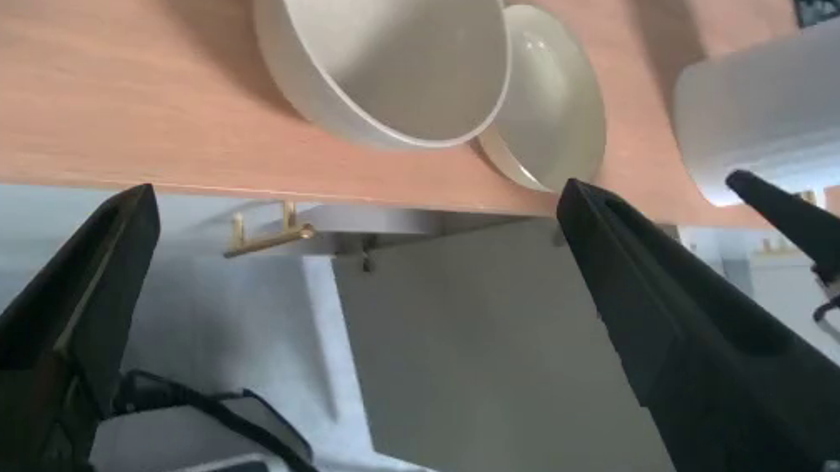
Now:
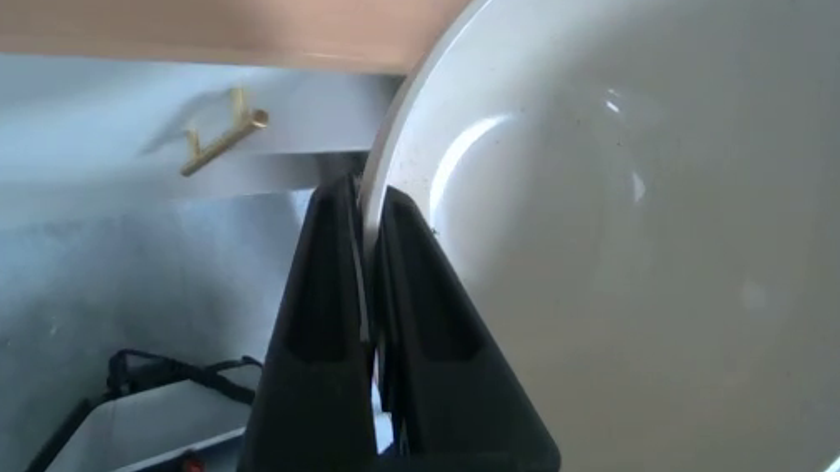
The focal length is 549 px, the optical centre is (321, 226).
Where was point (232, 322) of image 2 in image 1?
[238, 357]
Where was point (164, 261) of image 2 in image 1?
[182, 293]
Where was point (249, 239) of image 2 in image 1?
[263, 280]
